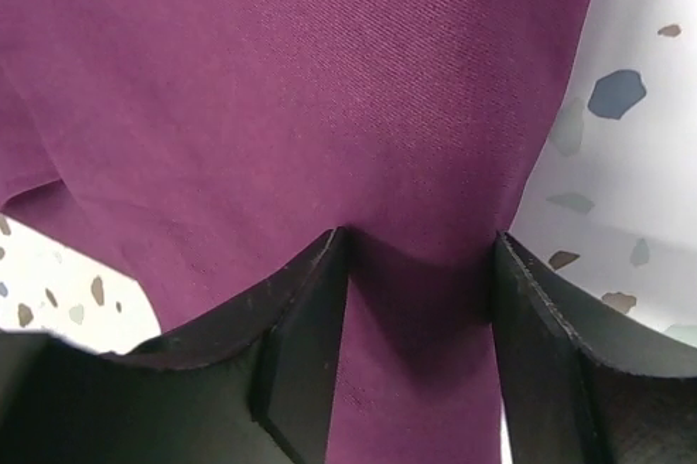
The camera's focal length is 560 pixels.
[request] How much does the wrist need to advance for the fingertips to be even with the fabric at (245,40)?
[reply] Around 1.6 inches
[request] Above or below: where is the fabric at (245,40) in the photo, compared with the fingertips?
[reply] Above
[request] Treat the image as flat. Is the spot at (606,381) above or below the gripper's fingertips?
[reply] Below
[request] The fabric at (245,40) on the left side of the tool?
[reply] Yes
